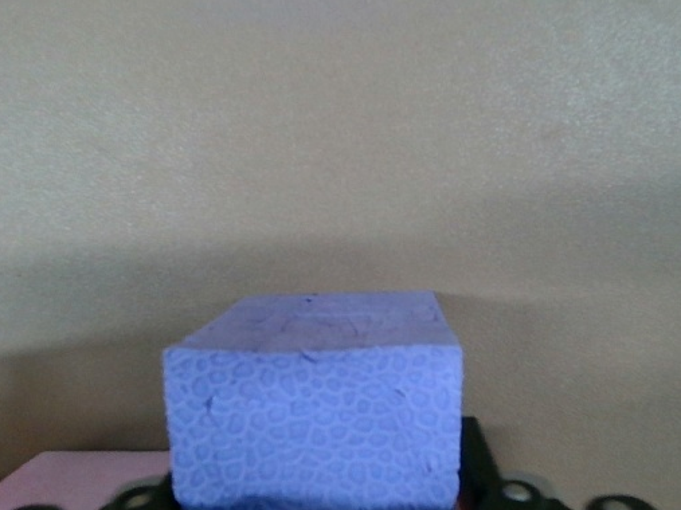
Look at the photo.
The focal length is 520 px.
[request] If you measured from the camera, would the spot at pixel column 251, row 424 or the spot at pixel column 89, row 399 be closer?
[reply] The spot at pixel column 251, row 424.
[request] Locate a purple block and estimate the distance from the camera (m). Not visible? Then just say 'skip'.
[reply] column 313, row 420, 0.10m
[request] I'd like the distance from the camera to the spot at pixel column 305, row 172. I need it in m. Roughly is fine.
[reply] ~0.16m.
